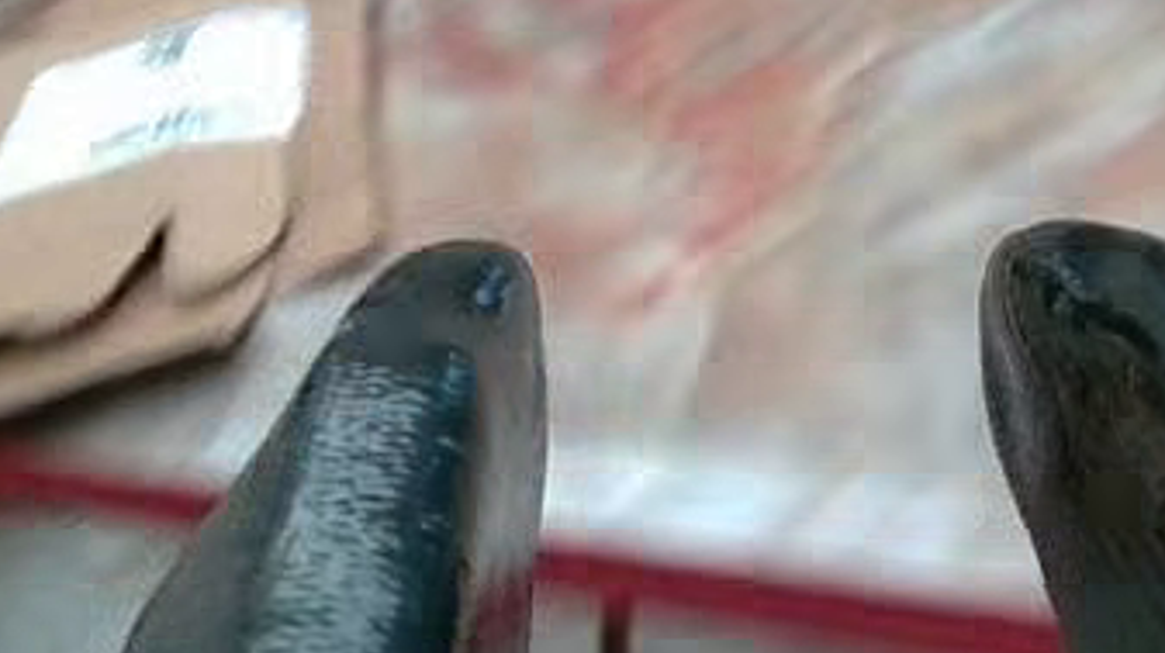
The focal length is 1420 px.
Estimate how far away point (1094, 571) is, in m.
0.08
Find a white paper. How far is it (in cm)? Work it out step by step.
Pixel: (216, 81)
Edge pixels: (7, 133), (307, 63)
Apparent size = √((307 - 7)² + (133 - 63)²) = 308 px
Real size ≈ 9.4 cm
Depth = focal length · real size / apparent size = 1420 · 9.4 / 308 = 43.3 cm
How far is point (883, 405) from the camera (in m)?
0.23
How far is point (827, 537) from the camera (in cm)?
21.1
